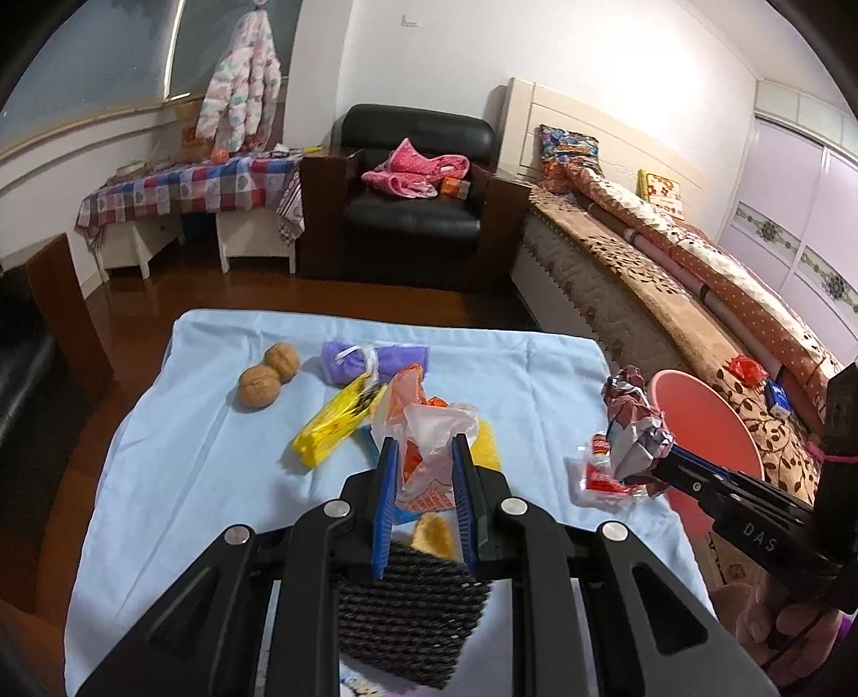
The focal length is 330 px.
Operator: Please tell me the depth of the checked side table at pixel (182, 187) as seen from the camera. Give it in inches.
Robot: 38.2 inches
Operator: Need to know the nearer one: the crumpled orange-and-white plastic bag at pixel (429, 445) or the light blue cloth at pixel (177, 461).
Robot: the crumpled orange-and-white plastic bag
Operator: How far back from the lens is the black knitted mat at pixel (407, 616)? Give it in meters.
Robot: 0.147 meters
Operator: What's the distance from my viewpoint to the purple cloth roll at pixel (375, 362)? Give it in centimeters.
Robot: 29.6 centimeters
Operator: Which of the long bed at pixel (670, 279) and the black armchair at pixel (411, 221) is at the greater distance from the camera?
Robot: the black armchair
